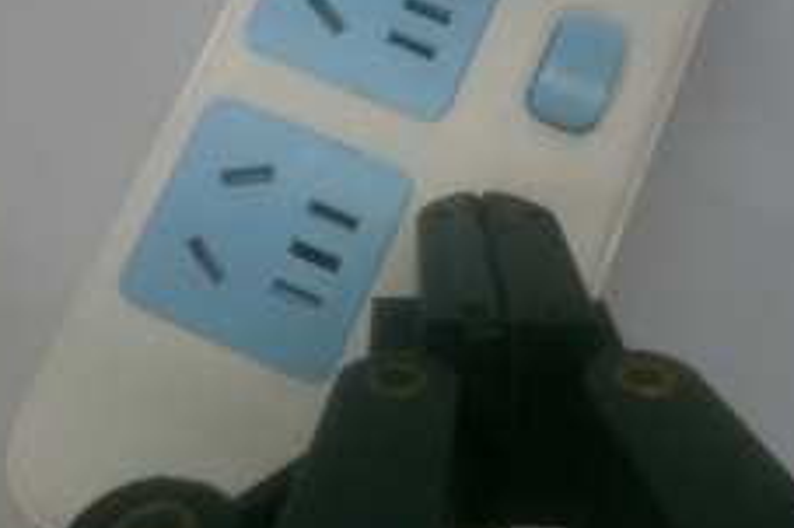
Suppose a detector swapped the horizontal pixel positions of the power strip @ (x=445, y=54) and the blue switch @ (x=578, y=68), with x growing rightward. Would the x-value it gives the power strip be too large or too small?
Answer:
Too large
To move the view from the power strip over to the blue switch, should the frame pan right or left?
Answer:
Right
